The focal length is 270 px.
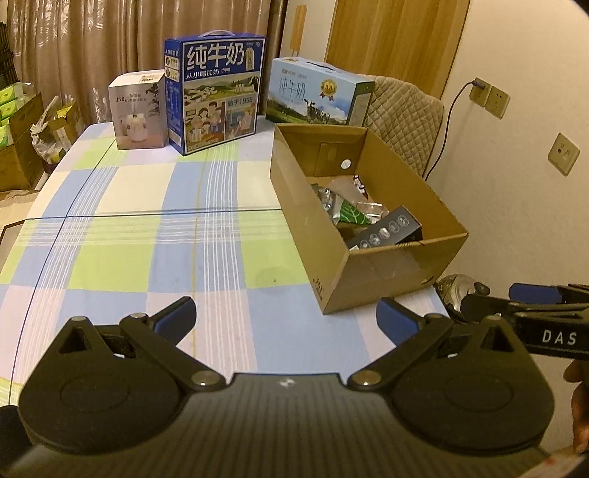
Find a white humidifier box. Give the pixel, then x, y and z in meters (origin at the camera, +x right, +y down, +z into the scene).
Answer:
(138, 110), at (-0.353, -0.291, 0.536)

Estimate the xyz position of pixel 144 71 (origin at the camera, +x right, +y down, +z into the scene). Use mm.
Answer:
(-356, -403, 533)

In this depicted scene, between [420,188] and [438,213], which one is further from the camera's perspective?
[420,188]

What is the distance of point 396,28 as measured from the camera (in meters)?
0.656

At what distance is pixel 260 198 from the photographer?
53.6 centimetres

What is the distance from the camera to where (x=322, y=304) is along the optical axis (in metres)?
0.368

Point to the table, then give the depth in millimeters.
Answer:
(147, 235), 428 millimeters

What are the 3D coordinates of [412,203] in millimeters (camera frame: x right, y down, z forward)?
(224, -52, 456)

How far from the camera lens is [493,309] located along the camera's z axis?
6.21 inches

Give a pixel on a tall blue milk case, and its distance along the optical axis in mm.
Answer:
(217, 92), 555 mm

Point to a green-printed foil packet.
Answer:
(349, 215)

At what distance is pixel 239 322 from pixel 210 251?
13.3 cm

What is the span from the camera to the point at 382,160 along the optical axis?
0.527m

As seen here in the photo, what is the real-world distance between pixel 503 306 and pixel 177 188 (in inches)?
21.76

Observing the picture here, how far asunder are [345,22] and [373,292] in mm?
774

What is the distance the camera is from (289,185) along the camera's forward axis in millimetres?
451

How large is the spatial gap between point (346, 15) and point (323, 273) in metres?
0.767

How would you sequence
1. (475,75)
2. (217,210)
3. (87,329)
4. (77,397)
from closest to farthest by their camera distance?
(77,397) → (87,329) → (217,210) → (475,75)

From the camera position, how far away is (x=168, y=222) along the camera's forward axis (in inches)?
17.97

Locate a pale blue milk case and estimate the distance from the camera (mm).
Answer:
(318, 95), 657 mm

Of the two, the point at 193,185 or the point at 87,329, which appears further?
the point at 193,185

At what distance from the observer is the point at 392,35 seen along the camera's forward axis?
675 mm
